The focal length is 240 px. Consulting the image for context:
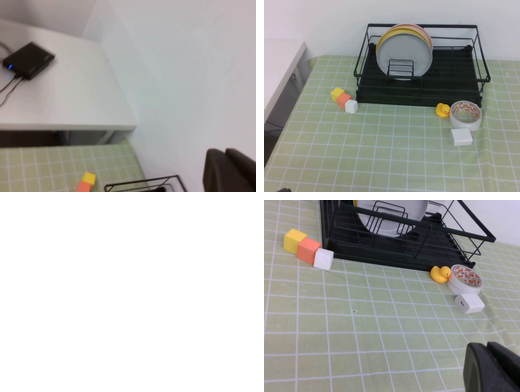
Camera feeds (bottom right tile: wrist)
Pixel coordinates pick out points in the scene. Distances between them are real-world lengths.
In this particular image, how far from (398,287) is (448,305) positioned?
0.128m

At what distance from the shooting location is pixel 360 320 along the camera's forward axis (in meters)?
0.453

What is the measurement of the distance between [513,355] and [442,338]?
0.406 m

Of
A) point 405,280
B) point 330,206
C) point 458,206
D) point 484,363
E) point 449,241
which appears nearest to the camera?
point 484,363

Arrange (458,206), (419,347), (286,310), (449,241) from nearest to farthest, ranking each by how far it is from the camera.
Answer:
(286,310), (419,347), (449,241), (458,206)

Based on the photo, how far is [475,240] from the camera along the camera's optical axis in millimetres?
923

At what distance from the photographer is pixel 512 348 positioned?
540mm

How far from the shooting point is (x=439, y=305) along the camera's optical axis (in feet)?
1.860

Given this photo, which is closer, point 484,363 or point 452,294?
point 484,363

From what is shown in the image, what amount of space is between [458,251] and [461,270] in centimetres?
10.3

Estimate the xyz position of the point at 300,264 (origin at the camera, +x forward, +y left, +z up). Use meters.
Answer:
(0.502, 0.185, 0.071)

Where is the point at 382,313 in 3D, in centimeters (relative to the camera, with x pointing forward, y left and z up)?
(48.6, 1.5, -2.8)

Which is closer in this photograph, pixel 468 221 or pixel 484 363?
pixel 484 363

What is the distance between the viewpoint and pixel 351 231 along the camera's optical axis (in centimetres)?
62.6

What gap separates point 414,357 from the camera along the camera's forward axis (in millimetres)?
437

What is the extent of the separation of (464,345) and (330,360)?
277 millimetres

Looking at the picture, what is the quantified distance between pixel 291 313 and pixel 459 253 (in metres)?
0.529

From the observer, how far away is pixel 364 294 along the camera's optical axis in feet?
1.661

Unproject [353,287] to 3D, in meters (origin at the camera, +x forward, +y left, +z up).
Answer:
(0.509, 0.078, 0.025)

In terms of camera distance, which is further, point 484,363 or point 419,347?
point 419,347

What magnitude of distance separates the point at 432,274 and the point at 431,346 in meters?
0.225

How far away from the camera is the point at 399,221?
0.530 metres

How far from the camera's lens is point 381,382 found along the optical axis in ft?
1.246
